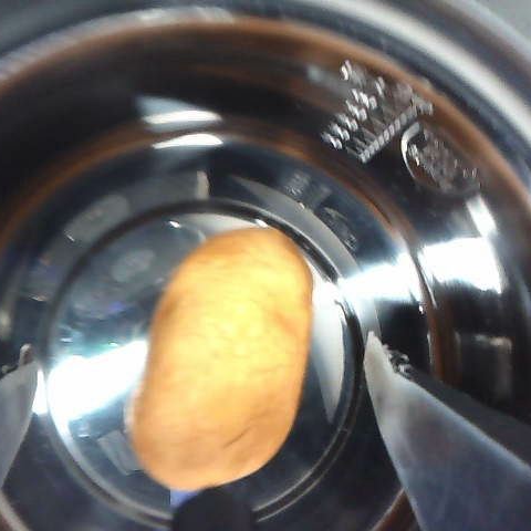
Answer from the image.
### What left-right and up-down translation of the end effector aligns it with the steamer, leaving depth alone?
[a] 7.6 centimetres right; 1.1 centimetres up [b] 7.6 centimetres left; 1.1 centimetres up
a

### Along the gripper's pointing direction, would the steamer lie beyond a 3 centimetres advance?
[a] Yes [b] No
a

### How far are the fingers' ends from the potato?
0.9 centimetres.

